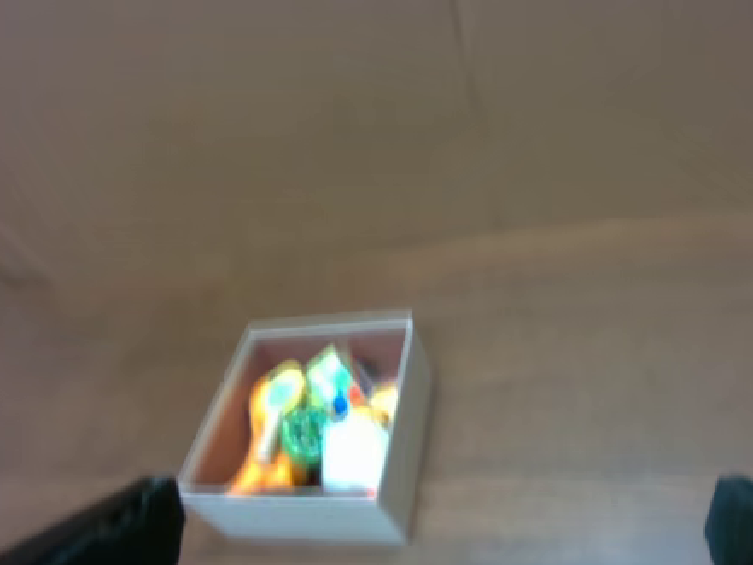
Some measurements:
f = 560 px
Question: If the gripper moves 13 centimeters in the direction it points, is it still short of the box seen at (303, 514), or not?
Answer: yes

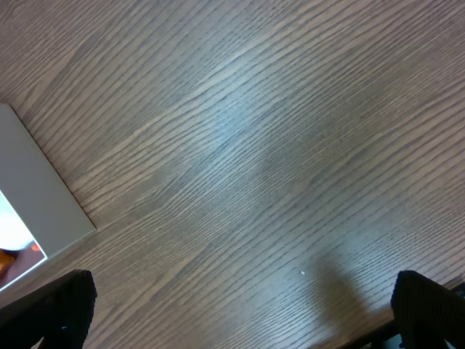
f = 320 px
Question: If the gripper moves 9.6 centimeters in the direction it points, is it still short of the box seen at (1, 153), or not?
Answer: yes

